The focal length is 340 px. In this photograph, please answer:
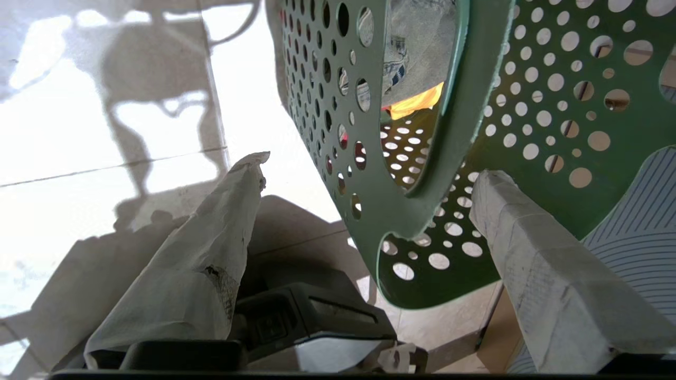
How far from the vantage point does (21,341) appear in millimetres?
495

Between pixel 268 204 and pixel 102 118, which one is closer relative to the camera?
pixel 102 118

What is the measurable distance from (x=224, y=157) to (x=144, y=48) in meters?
0.170

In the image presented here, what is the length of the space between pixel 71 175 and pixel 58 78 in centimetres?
11.9

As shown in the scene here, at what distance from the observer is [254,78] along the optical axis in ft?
1.569

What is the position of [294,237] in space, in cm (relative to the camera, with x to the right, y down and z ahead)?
(-8.3, 8.5, 65.4)

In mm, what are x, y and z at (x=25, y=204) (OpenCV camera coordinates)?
(-386, 15, 419)

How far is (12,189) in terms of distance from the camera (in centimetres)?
40.6

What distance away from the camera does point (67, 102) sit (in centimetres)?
39.3

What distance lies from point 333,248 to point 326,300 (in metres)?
0.284

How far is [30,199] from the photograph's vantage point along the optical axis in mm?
420

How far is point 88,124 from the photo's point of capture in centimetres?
41.3

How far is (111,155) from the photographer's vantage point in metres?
0.440

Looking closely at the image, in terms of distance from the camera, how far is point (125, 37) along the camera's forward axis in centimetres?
39.1

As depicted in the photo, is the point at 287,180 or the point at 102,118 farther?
the point at 287,180

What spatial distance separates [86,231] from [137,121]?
0.569 feet

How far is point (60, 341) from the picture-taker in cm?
52.3

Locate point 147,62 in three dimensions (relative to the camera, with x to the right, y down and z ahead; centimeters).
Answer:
(-23.1, -15.8, 41.1)

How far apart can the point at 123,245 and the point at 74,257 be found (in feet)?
0.200

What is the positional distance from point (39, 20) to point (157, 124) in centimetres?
14.9
